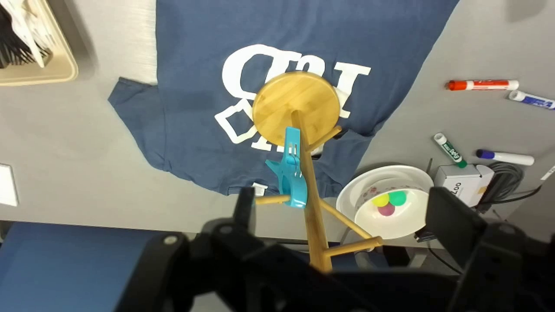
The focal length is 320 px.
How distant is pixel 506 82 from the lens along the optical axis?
574 millimetres

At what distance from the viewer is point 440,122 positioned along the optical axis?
0.644 meters

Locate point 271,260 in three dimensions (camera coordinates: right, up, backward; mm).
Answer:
(-2, -30, -92)

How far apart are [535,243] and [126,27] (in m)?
0.550

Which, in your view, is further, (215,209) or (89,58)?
(215,209)

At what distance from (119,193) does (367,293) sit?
0.772 m

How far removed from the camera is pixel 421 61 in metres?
0.546

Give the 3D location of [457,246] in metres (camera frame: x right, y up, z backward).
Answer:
(0.074, -0.037, -0.132)

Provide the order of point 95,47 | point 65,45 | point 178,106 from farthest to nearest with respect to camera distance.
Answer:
point 178,106 → point 95,47 → point 65,45

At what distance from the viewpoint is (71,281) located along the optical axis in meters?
0.861

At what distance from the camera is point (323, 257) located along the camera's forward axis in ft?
1.147

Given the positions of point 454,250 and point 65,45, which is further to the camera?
point 65,45

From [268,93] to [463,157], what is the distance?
0.472 metres

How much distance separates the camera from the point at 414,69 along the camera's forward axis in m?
0.556

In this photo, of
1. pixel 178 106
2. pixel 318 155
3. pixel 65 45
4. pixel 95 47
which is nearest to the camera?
pixel 65 45

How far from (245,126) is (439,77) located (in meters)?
0.366

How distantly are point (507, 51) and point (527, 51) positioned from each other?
0.034 m

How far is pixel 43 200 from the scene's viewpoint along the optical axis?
75.8 centimetres

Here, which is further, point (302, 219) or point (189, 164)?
point (302, 219)

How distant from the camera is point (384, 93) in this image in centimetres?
58.7

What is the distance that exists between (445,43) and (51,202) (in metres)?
0.904

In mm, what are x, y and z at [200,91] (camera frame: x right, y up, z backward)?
(-139, 116, -562)

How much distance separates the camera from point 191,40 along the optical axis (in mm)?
501
